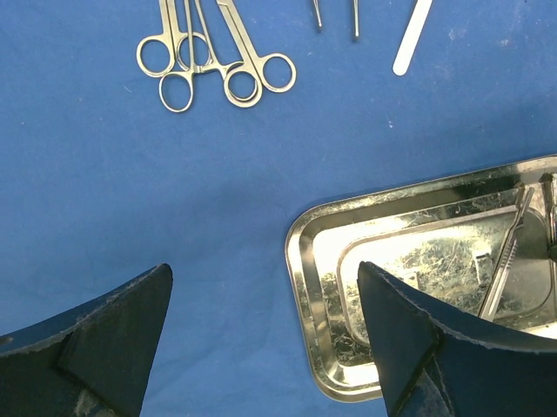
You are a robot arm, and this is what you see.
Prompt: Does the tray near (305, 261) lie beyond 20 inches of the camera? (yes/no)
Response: No

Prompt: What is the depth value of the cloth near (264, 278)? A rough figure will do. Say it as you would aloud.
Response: Ten inches

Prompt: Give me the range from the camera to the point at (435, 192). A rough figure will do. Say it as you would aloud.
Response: Ten inches

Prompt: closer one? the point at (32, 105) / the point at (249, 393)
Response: The point at (32, 105)

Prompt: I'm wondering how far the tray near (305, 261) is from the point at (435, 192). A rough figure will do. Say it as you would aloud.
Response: Four inches

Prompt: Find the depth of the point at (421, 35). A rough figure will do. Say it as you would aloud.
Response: Ten inches

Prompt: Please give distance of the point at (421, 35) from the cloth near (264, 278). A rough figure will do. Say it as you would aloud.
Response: Eight inches

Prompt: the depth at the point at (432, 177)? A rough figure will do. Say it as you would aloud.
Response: Ten inches

